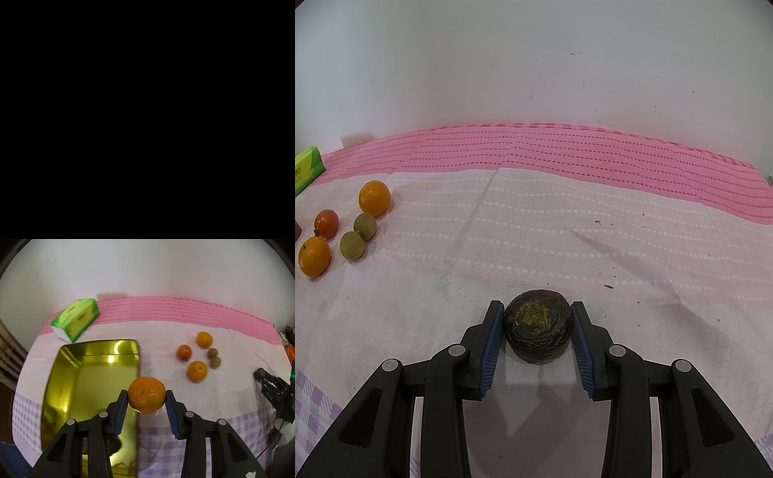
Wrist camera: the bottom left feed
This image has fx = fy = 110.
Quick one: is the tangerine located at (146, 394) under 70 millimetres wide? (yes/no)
yes
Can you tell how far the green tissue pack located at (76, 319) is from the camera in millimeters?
237 millimetres
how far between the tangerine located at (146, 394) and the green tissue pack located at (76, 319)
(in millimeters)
267 millimetres
